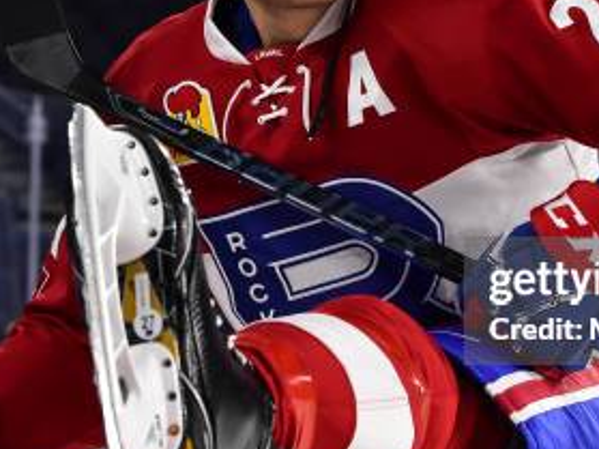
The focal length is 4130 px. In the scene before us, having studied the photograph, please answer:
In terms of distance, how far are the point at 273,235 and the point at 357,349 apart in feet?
2.94

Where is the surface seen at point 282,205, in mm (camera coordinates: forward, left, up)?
(3704, 15, 17)

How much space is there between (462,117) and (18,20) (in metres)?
0.72

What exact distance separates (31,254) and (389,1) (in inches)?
289

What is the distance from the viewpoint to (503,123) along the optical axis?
365 cm

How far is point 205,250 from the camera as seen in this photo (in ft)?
12.4

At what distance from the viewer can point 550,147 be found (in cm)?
376

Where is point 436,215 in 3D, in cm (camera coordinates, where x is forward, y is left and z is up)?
(367, -12, 1)

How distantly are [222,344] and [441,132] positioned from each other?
1.21 m

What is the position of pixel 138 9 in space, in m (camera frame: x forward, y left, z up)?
(18.14, 0.71, 0.94)

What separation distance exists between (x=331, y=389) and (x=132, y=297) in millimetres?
332

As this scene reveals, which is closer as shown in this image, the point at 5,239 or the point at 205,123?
the point at 205,123

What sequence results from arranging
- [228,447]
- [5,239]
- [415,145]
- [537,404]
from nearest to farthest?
[228,447] → [537,404] → [415,145] → [5,239]

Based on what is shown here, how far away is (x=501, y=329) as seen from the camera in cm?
317

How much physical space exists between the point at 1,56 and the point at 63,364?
11.7 m

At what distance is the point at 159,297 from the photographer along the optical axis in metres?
2.42

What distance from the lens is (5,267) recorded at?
11.0 metres

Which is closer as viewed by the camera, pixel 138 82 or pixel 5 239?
pixel 138 82

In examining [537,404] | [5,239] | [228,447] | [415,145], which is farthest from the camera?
[5,239]

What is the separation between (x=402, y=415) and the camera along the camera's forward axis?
2842mm

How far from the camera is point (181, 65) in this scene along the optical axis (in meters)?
3.96

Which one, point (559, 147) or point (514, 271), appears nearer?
point (514, 271)

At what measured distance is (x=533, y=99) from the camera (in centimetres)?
359
